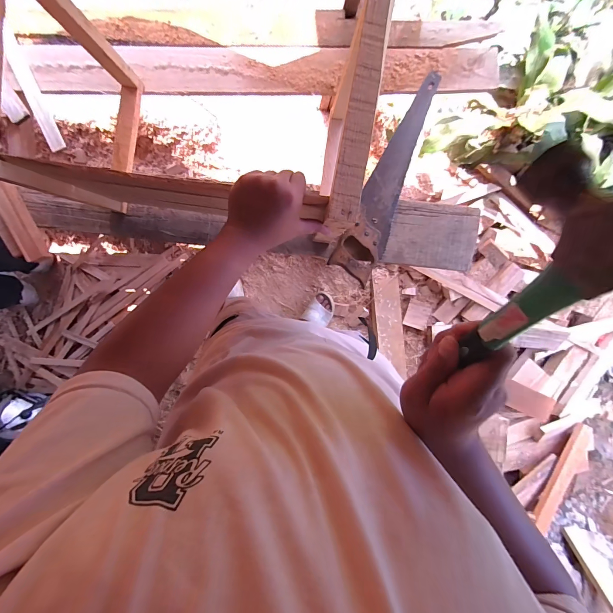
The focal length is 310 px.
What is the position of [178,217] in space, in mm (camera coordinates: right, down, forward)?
(-301, -209, 723)

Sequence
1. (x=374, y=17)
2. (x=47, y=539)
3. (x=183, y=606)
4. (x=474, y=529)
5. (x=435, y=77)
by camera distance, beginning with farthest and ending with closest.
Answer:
(x=435, y=77)
(x=374, y=17)
(x=474, y=529)
(x=47, y=539)
(x=183, y=606)

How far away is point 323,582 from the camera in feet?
0.55

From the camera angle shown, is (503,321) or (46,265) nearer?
(503,321)

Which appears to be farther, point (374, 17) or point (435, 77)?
point (435, 77)

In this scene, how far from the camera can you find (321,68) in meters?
0.70

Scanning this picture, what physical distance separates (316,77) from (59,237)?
1.20 metres

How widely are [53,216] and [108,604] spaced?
0.82 metres

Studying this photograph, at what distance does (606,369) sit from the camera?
1600mm

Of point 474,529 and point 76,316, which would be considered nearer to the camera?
point 474,529

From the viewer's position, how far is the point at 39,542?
17.3 centimetres

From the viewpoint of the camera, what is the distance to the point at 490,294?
1.30 meters

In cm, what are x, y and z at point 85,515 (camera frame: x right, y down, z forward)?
(-13.5, 12.7, 18.8)

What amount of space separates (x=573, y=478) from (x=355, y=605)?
194.2cm

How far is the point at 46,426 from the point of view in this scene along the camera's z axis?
0.26m

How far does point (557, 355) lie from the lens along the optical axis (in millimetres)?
1484

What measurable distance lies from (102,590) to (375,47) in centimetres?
55.7

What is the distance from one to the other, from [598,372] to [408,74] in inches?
70.01

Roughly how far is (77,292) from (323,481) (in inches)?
59.74

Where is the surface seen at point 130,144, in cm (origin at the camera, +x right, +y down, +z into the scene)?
(-39.0, -35.9, 68.6)

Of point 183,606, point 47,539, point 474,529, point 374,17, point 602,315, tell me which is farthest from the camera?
point 602,315

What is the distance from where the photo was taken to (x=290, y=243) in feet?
2.47

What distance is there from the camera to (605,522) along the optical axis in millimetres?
1547
